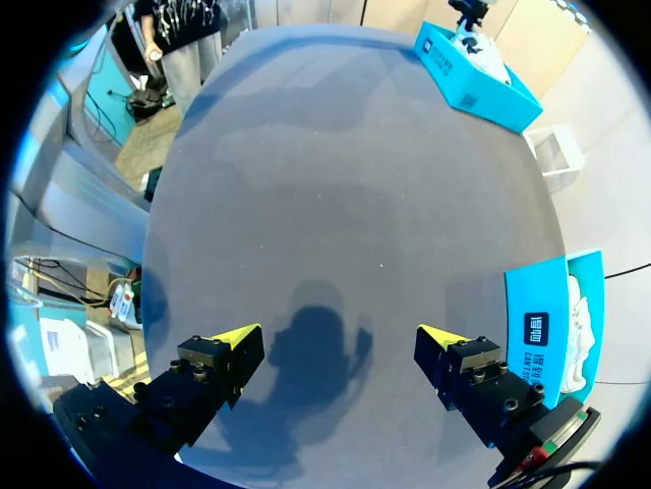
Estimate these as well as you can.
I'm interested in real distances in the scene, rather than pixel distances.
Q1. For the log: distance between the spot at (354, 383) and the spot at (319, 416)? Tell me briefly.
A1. Somewhere around 0.073m.

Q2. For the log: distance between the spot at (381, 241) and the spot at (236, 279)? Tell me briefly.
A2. Somewhere around 0.210m.

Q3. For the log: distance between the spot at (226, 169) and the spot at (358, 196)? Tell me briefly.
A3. Somewhere around 0.224m.

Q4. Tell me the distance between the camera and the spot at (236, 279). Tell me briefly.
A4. It's 0.268m away.

